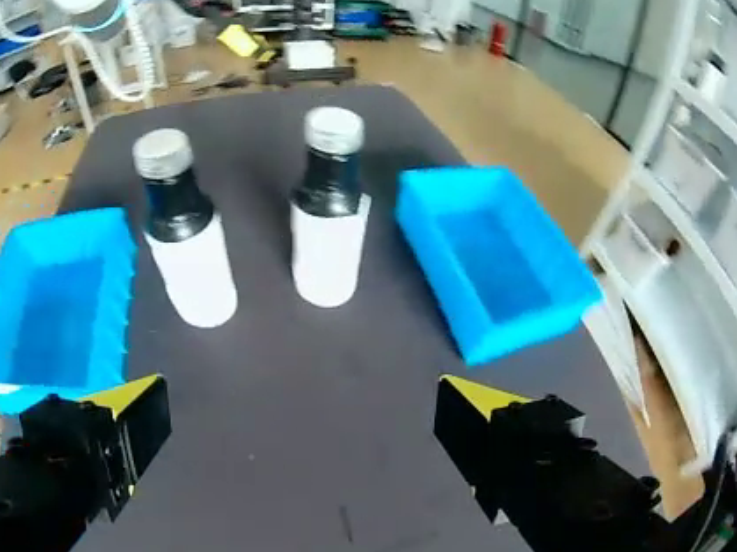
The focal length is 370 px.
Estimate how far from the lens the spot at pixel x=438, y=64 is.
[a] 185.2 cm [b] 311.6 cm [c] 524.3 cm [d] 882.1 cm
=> b
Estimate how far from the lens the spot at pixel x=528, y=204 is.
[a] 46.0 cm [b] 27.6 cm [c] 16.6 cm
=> a
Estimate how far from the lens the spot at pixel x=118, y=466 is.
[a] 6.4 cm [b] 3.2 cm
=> a
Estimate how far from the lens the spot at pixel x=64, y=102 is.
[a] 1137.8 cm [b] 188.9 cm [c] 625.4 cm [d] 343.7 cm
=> b
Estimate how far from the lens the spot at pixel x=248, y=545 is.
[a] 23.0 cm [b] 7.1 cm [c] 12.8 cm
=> a
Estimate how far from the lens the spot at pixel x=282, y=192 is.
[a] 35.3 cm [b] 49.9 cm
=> b
